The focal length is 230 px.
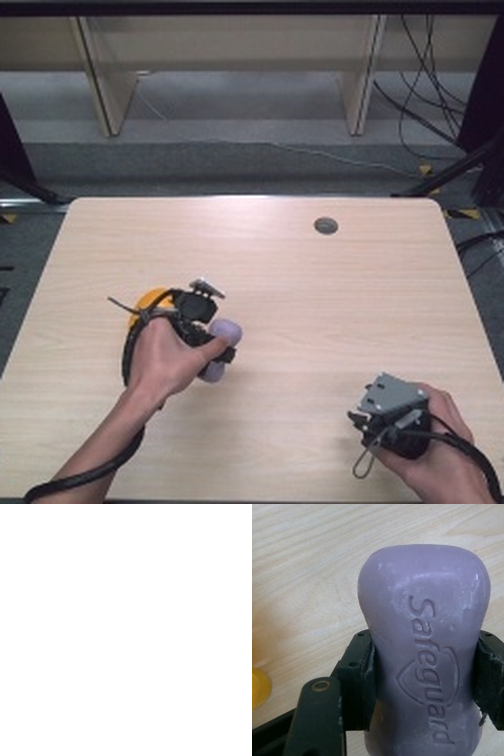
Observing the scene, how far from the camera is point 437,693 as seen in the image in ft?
0.231

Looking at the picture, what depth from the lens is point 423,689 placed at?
0.231 feet

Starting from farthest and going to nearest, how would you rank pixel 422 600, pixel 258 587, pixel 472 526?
pixel 472 526 → pixel 258 587 → pixel 422 600

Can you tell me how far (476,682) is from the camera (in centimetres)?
8.0

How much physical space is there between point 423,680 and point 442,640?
1.4cm

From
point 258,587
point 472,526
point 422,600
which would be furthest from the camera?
point 472,526

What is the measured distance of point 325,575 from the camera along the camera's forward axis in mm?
180

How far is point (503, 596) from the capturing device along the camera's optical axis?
190 millimetres

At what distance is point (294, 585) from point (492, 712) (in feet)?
0.518

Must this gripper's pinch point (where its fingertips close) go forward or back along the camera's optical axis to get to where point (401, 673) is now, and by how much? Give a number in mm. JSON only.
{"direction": "back", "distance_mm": 40}

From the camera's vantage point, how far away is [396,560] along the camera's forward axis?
2.81 inches

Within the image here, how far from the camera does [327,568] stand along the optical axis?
0.181 m

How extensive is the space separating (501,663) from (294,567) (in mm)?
162

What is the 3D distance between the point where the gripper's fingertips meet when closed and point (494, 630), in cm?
10.7

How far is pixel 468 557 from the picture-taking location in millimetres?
71

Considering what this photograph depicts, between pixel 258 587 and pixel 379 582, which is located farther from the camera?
pixel 258 587

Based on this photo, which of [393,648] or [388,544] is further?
[388,544]

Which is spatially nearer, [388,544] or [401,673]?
[401,673]

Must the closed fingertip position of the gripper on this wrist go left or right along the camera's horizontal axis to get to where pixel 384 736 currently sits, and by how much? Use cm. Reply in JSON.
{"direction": "left", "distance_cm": 2.0}

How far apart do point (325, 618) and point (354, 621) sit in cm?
2.2

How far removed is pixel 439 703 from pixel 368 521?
6.54 inches

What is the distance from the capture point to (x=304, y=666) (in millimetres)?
170

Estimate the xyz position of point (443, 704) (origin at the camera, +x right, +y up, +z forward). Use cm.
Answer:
(2.1, -2.4, 7.1)

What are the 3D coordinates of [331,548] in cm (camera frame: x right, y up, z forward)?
(-3.6, 6.4, 18.4)

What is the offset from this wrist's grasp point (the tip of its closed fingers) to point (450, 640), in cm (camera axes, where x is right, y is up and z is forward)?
(-0.1, 0.4, -4.4)

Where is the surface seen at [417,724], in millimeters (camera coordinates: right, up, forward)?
(13, -30, 72)
